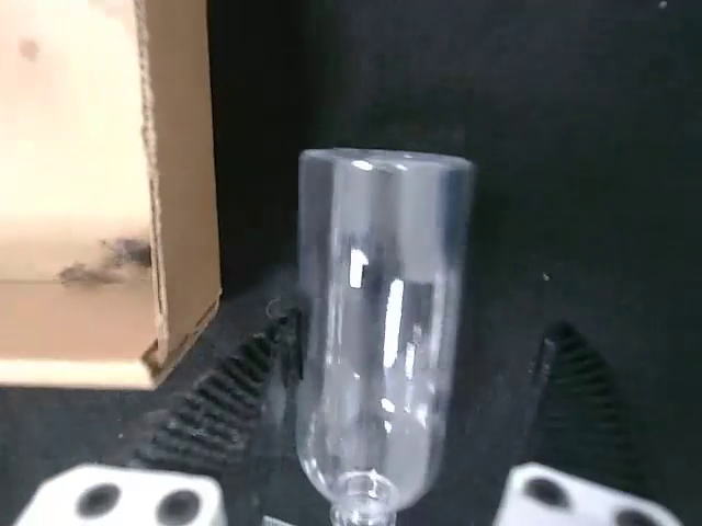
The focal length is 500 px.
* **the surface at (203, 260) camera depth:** 13.4 cm
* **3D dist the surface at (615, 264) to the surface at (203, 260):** 11.8 cm
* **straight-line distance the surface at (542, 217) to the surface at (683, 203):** 3.9 cm
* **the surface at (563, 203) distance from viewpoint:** 14.2 cm
